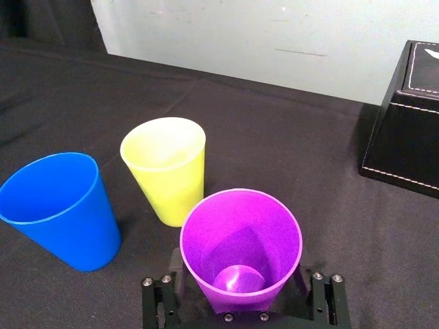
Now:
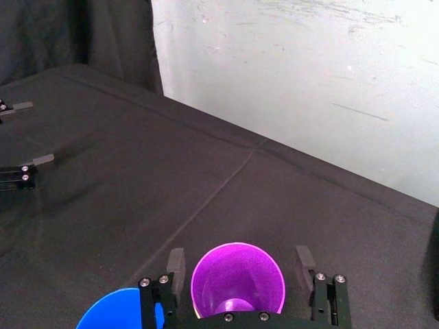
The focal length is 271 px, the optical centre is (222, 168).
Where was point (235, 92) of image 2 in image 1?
[184, 57]
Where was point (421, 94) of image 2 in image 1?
[349, 23]
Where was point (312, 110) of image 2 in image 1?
[258, 60]
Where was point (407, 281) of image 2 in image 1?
[338, 155]
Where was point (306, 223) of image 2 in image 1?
[247, 128]
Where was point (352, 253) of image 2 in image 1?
[289, 143]
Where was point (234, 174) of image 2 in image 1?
[178, 102]
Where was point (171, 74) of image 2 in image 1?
[120, 49]
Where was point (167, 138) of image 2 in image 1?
[110, 83]
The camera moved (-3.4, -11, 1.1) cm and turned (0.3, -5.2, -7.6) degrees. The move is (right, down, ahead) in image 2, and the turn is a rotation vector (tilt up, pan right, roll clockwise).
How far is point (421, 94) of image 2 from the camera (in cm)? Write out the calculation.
Same point in image 1: (349, 23)
Lens distortion: small
Without the rotation = (349, 23) rotated by (-0.3, 5.2, 7.6) degrees = (399, 38)
Disparity in y = 38 − 94 = -56 px
Pixels from centre = 38 − 168 = -130 px
Depth = (focal length × move down − pixels from centre × move ahead) / disparity = (271 × (-11) − (-130) × 1.1) / (-56) = (-2981 − (-143)) / (-56) = -2838 / (-56) = 50.7 cm
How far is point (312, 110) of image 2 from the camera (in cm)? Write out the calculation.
Same point in image 1: (258, 60)
Lens distortion: small
Without the rotation = (258, 60) rotated by (-0.3, 5.2, 7.6) degrees = (297, 67)
Disparity in y = 67 − 110 = -43 px
Pixels from centre = 67 − 168 = -101 px
Depth = (focal length × move down − pixels from centre × move ahead) / disparity = (271 × (-11) − (-101) × 1.1) / (-43) = (-2981 − (-111.1)) / (-43) = -2869.9 / (-43) = 66.7 cm
